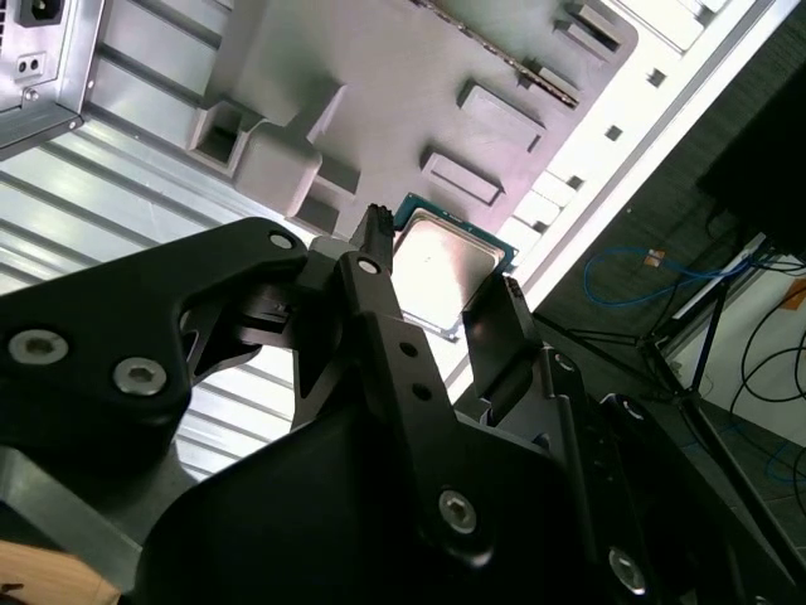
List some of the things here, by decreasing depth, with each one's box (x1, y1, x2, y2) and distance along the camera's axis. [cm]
1. blue cable: [583, 247, 751, 308]; 135.0 cm
2. black cable: [639, 353, 674, 405]; 119.1 cm
3. black cable: [749, 261, 806, 276]; 119.0 cm
4. black monitor: [699, 66, 806, 260]; 111.3 cm

